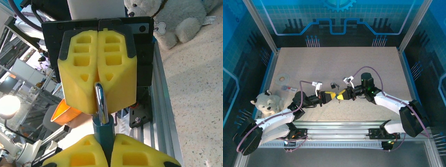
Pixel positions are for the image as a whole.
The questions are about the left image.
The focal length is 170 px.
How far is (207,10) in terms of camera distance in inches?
17.40

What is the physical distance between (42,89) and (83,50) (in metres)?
3.75

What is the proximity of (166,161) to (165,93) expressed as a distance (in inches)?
14.57

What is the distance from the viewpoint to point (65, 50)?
110 mm

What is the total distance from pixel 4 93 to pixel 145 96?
3.50 meters

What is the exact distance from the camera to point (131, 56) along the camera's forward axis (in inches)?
4.09

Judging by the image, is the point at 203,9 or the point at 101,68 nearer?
the point at 101,68

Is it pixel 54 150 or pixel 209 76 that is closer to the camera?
pixel 209 76

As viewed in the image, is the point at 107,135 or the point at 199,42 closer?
the point at 107,135

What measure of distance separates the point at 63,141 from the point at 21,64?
4430 millimetres

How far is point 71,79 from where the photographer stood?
0.09m

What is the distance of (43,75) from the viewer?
164.52 inches

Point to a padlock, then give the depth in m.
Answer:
[103,132], 0.081 m

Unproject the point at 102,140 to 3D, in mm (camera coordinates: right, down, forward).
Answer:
(-4, 27, 80)

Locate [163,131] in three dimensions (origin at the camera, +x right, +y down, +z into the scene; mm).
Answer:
(109, 102, 352)

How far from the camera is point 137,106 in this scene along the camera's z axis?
1.513 ft

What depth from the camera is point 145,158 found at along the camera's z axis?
0.232 feet

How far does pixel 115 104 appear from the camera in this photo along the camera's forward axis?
9.6cm
